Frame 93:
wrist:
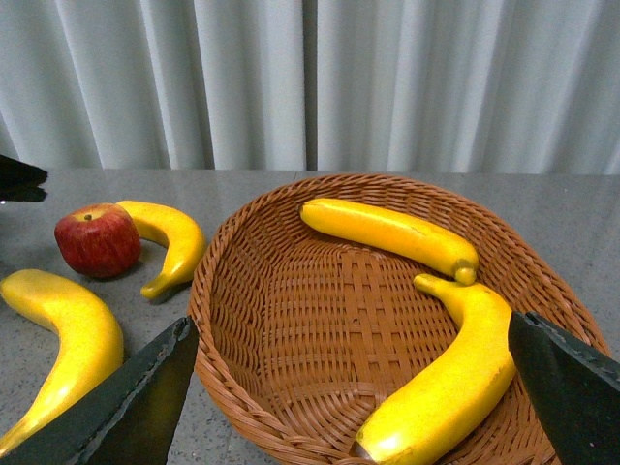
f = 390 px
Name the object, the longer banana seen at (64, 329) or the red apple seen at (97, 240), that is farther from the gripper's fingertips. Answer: red apple
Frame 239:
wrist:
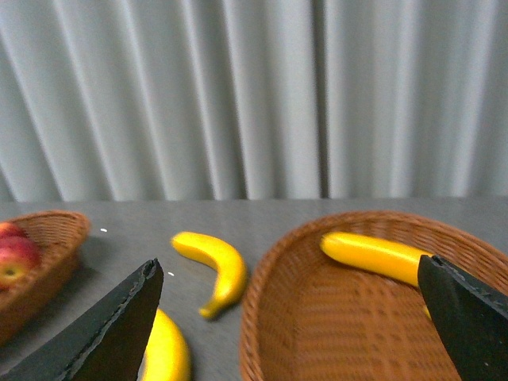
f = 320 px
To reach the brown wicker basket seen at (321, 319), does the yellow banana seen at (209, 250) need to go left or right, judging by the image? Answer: right
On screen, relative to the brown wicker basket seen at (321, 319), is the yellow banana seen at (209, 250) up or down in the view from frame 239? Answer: up
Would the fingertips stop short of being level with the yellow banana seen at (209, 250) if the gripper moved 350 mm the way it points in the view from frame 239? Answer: No.
